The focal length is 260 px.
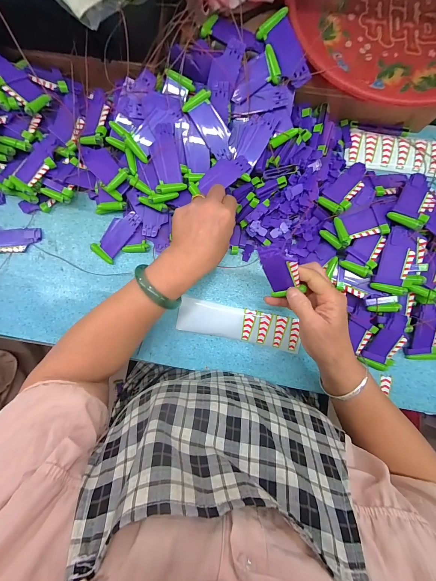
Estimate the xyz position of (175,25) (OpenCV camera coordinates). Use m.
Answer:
(-0.054, -0.337, 0.334)

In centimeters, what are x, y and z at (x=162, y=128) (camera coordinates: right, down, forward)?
(-7.6, -22.3, 36.1)

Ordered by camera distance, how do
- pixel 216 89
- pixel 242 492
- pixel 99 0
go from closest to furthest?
1. pixel 242 492
2. pixel 99 0
3. pixel 216 89

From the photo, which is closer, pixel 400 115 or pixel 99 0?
pixel 99 0

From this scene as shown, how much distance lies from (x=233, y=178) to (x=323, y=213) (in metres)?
0.141

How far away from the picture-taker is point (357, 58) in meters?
0.356

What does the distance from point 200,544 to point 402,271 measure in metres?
0.369

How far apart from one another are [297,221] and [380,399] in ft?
0.861

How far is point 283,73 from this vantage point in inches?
13.50

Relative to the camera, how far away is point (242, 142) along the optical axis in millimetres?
374

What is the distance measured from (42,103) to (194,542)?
546 millimetres

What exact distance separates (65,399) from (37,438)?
4.2 centimetres

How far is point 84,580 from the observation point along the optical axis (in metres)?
0.151

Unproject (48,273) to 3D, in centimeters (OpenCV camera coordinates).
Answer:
(-27.5, -2.8, 42.5)

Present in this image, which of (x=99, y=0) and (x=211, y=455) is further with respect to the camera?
(x=99, y=0)

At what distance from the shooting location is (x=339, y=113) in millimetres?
411

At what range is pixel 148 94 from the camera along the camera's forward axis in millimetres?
354

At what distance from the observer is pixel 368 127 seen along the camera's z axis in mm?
414

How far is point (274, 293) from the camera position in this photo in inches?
13.22

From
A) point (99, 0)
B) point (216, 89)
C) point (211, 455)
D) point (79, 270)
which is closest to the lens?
point (211, 455)

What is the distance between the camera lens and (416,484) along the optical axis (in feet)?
0.965

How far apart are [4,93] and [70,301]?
0.303 meters

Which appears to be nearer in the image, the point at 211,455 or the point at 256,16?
the point at 211,455
